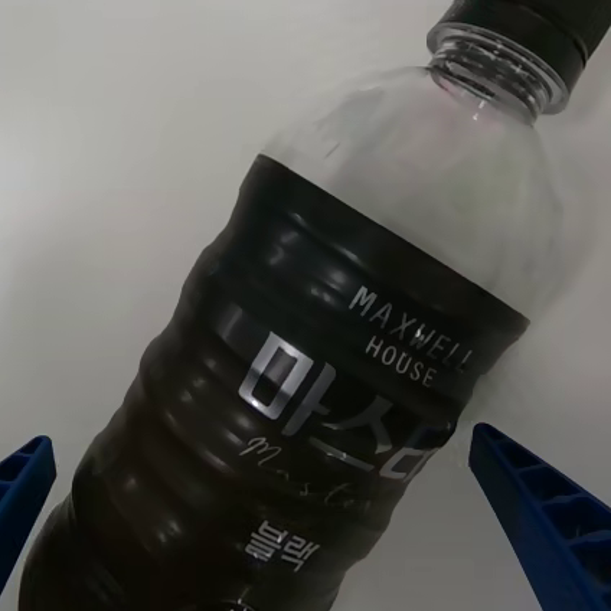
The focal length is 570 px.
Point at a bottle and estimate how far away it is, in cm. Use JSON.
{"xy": [355, 293], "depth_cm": 9.8}
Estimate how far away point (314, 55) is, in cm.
17.6
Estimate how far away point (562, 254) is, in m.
0.145
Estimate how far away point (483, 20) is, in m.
0.110
